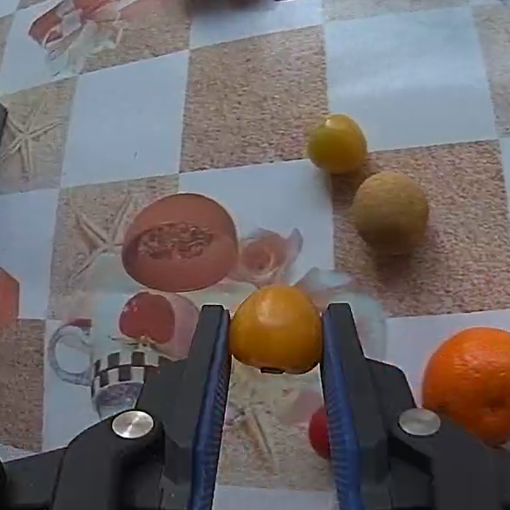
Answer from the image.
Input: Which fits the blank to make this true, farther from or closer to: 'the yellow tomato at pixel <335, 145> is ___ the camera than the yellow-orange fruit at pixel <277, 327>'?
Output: Farther from
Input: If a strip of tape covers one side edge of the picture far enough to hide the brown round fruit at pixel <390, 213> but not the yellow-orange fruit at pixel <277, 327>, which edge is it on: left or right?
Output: Right
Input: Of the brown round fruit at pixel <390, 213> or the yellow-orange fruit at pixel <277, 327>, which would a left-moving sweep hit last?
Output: The yellow-orange fruit
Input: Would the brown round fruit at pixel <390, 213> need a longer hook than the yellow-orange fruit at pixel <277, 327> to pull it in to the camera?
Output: Yes
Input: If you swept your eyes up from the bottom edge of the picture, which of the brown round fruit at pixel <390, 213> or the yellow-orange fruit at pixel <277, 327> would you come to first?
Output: The yellow-orange fruit
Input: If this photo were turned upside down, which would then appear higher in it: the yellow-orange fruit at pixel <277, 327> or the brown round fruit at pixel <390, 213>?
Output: The yellow-orange fruit
